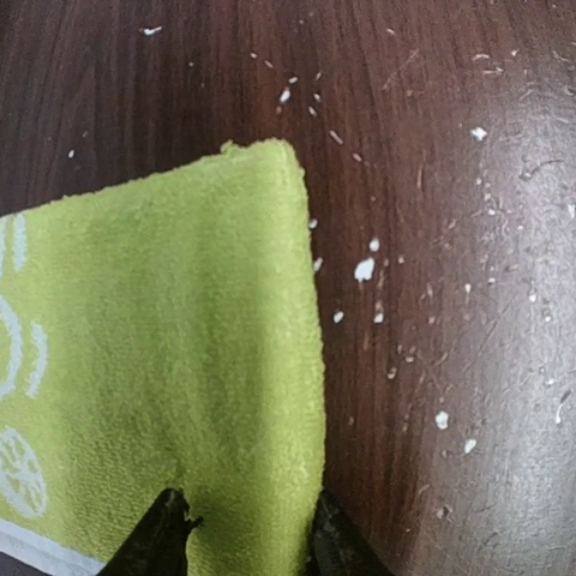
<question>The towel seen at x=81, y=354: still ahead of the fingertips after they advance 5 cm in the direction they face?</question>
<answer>no</answer>
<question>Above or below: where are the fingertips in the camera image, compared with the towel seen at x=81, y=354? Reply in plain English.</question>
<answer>In the camera image, the fingertips are below the towel seen at x=81, y=354.</answer>
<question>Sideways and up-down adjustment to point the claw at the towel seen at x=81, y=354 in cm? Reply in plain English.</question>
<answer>For a straight-on approach to the towel seen at x=81, y=354, shift the end effector 4.5 cm left and 3.0 cm up.</answer>
